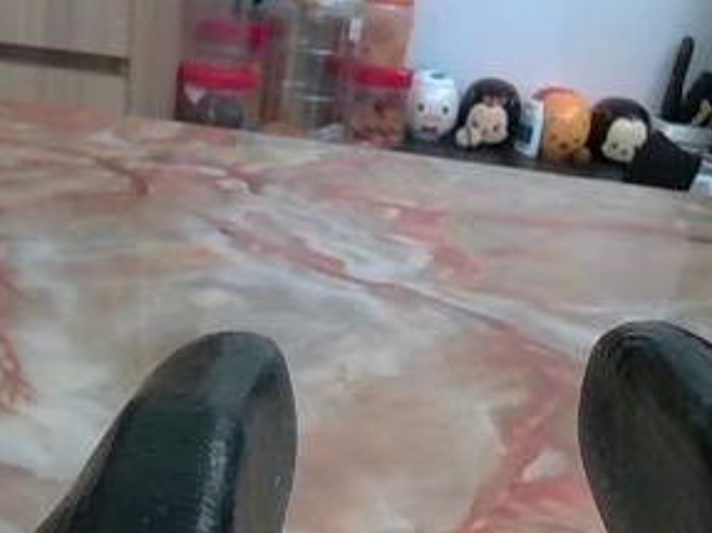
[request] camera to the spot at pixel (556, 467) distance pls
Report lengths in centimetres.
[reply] Estimated at 41.7 centimetres.
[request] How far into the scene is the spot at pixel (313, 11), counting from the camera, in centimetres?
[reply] It's roughly 142.4 centimetres from the lens.
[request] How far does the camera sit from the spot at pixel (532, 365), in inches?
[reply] That's 20.0 inches.
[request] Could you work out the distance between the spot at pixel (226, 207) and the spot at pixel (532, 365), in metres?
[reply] Approximately 0.272 metres.
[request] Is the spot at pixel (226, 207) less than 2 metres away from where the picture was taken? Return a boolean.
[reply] true
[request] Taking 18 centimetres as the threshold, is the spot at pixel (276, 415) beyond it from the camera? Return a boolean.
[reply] false
